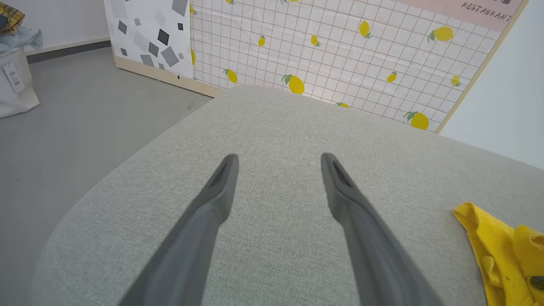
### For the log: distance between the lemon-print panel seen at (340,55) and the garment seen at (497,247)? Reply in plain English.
Straight-line distance, the lemon-print panel seen at (340,55) to the garment seen at (497,247): 32.5 inches.

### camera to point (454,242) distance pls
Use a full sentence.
The estimated depth of point (454,242) from the camera is 8.7 inches.

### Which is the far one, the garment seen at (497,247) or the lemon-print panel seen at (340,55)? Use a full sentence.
Out of the garment seen at (497,247) and the lemon-print panel seen at (340,55), the one further from the camera is the lemon-print panel.

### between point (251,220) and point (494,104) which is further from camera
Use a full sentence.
Measured from the camera, the farther of point (251,220) and point (494,104) is point (494,104).

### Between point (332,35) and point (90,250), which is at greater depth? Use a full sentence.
Comparing point (90,250) and point (332,35), the more distant object is point (332,35).

